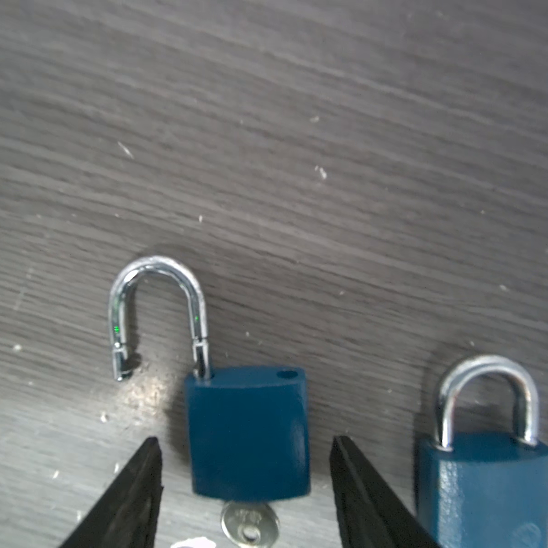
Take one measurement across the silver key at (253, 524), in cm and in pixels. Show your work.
Physical size ≈ 2.1 cm
Edges: (219, 524), (279, 524)
Size in the image = 279 - 219 = 60 px
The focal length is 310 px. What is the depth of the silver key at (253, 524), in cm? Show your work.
Distance = focal length * physical size / size in the image = 310 * 2.1 / 60 = 10.8 cm
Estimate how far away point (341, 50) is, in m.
0.092
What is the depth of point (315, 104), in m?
0.094
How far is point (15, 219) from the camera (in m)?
0.097
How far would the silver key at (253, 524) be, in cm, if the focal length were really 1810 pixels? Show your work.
Distance = focal length * physical size / size in the image = 1810 * 2.1 / 60 = 63.4 cm
